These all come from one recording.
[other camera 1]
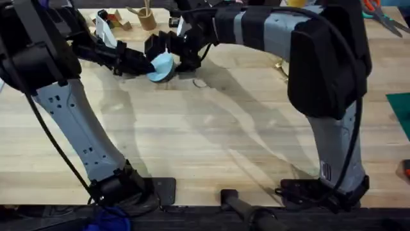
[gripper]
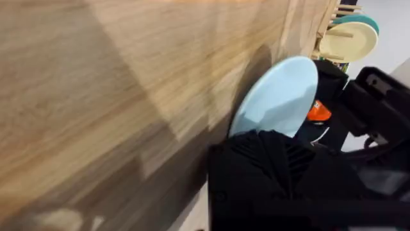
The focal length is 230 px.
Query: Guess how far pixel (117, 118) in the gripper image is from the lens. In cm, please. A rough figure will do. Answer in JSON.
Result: {"value_cm": 8}
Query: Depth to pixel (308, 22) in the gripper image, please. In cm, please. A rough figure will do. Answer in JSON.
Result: {"value_cm": 36}
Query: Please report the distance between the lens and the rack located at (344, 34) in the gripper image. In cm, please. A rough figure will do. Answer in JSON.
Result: {"value_cm": 52}
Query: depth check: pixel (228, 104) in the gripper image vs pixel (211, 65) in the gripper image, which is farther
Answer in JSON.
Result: {"value": "pixel (228, 104) in the gripper image"}
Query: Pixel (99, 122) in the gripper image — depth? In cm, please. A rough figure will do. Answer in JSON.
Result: {"value_cm": 7}
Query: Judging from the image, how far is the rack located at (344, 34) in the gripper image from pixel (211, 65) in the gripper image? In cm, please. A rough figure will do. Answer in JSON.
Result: {"value_cm": 53}
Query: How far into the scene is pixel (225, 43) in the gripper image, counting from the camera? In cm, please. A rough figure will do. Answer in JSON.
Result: {"value_cm": 13}
